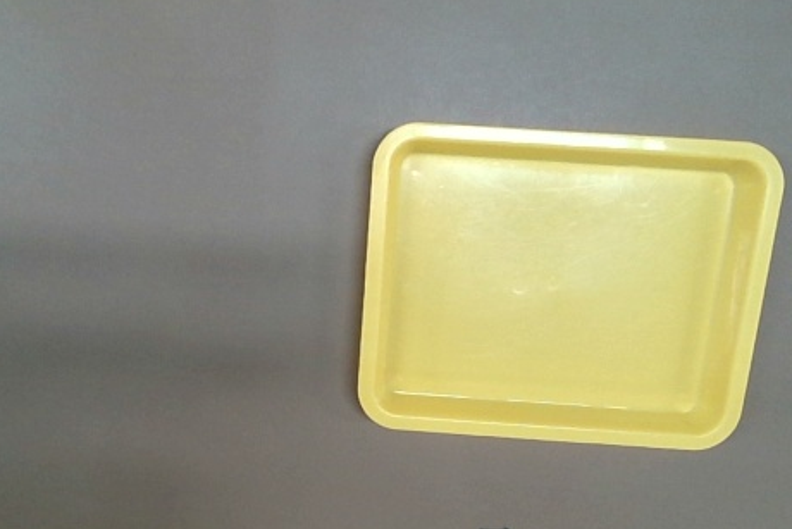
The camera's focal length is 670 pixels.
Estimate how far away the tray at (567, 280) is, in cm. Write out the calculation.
Real size ≈ 33.6 cm
Edges: (365, 272), (762, 298)
Size in pixels = √((762 − 365)² + (298 − 272)²) = 398 px
Distance = focal length × real size / size in pixels = 670 × 33.6 / 398 = 56.6 cm
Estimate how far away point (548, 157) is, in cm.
56.0
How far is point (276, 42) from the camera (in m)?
0.557
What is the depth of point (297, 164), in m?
0.575
